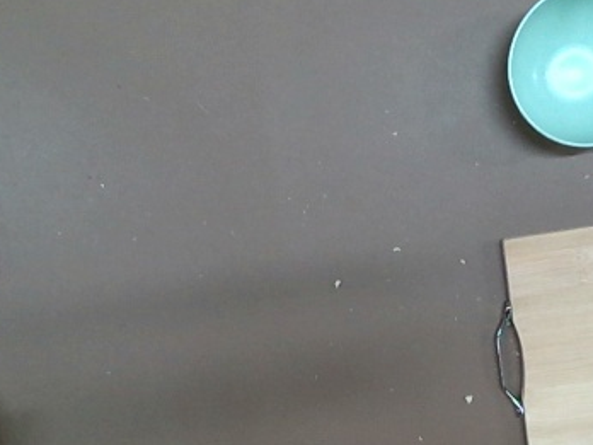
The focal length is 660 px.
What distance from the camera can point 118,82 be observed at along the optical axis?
2.186 ft

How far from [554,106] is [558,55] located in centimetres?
4.5

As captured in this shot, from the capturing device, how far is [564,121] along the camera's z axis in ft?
1.88

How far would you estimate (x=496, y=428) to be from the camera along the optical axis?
623 millimetres

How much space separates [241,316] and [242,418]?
107 mm

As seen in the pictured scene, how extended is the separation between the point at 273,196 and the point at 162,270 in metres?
0.13

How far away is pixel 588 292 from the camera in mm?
585

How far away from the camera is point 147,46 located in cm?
65.8

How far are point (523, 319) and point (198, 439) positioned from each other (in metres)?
0.35

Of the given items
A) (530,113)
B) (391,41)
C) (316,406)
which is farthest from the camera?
(316,406)

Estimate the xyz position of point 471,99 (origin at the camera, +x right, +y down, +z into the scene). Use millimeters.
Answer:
(161, -113, 604)

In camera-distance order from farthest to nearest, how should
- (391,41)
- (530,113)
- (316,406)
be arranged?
1. (316,406)
2. (391,41)
3. (530,113)

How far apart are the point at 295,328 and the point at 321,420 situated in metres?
0.10

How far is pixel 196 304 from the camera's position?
2.198ft

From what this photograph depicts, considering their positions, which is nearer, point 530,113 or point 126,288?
point 530,113

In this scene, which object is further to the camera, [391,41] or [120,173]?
[120,173]

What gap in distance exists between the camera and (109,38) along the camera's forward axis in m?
0.66

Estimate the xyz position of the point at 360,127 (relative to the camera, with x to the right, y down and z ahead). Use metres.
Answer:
(0.061, -0.088, 0.626)

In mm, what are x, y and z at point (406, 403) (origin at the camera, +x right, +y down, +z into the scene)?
(109, 180, 638)

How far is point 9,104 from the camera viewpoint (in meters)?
0.69

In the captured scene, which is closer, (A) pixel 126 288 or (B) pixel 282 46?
(B) pixel 282 46

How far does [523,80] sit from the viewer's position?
1.881 ft

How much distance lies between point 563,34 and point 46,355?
591 millimetres
